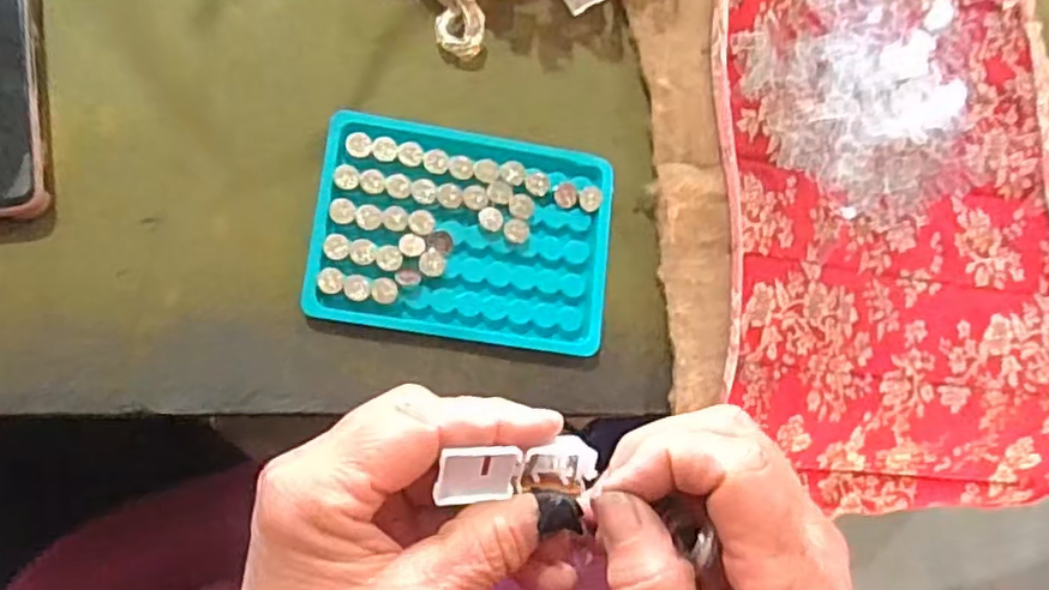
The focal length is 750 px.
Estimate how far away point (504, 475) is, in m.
0.241
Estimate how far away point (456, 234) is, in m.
0.331
